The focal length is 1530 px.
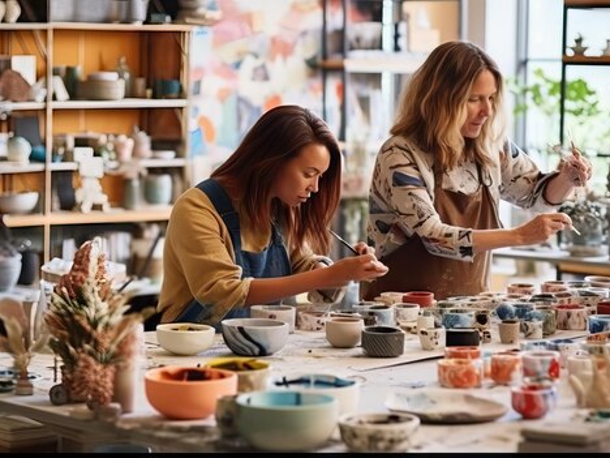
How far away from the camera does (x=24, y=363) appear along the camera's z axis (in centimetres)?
347

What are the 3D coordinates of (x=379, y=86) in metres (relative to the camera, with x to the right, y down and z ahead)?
(0.48, -0.91, 9.86)

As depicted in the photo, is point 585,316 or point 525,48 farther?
point 525,48

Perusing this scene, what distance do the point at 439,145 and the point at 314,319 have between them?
1035mm

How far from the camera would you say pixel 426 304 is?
15.0 ft

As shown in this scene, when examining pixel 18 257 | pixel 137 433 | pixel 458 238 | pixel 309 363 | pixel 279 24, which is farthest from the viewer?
pixel 279 24

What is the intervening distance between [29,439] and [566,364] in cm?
131

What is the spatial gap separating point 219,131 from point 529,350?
5477mm

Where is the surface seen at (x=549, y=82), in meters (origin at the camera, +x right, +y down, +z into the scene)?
(1.51, -0.90, 9.45)

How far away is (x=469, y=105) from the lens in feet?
16.6

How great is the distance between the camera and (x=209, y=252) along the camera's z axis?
4205 millimetres

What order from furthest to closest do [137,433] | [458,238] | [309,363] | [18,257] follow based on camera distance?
[18,257], [458,238], [309,363], [137,433]

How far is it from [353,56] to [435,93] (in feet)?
14.7

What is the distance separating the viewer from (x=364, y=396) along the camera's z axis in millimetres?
3380

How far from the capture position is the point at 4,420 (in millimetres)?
3801

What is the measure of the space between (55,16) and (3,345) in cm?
473

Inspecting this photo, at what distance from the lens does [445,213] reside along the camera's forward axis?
518 centimetres

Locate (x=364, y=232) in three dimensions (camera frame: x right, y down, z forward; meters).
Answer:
(0.37, 0.02, 9.50)

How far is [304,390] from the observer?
308cm

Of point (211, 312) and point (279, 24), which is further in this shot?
point (279, 24)

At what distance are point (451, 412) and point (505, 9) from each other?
22.4ft

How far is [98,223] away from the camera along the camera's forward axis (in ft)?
28.0
